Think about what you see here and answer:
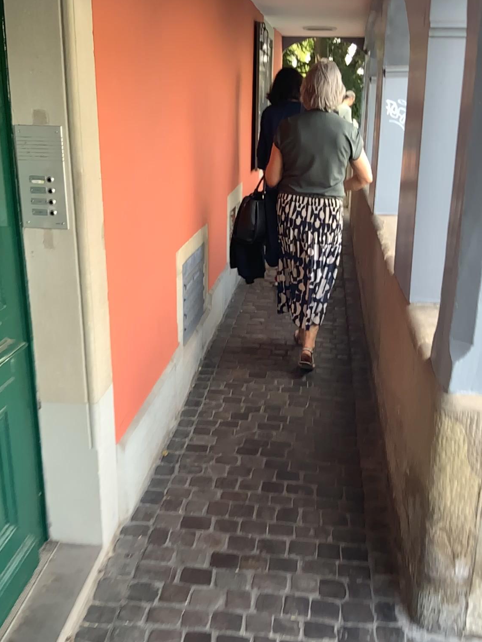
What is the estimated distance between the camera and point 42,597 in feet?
6.55

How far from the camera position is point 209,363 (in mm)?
3903

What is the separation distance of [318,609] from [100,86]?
1695mm

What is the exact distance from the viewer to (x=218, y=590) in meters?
2.11

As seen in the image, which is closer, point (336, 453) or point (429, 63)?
point (429, 63)

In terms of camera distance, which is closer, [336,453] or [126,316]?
[126,316]

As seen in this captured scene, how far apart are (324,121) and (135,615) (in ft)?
8.80

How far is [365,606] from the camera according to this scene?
2.06 m

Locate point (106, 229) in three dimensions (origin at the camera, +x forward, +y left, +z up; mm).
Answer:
(2138, 416, 284)

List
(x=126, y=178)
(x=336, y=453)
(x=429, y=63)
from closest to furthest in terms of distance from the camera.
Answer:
1. (x=126, y=178)
2. (x=429, y=63)
3. (x=336, y=453)

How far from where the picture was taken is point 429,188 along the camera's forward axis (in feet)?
8.18

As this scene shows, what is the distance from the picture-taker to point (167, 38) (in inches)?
112

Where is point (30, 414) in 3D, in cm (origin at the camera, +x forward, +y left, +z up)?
(204, 63, -28)

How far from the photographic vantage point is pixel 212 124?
433 cm

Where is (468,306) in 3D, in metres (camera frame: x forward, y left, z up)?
(1.73, -0.58, 0.04)

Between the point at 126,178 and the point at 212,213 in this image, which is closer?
the point at 126,178

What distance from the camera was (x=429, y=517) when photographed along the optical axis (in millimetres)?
1918

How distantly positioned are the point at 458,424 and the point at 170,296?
5.49ft

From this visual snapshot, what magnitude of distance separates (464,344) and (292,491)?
1174mm

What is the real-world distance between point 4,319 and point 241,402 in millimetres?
1727

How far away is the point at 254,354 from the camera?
159 inches

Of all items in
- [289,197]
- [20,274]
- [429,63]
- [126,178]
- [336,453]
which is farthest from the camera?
[289,197]

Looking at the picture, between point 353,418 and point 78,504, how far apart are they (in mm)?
1531
